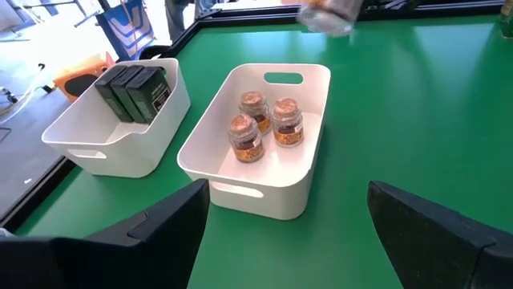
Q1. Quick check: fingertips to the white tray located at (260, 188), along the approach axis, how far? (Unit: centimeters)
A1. 11.8 cm

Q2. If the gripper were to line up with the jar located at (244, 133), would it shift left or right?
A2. Left

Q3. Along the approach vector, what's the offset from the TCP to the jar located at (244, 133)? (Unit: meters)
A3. 0.209 m

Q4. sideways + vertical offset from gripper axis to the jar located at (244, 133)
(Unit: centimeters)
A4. 2.8 cm left and 3.8 cm down

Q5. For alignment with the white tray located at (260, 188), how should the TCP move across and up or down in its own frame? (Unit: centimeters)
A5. 0.9 cm left and 6.3 cm down

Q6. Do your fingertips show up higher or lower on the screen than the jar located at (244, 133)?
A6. Lower

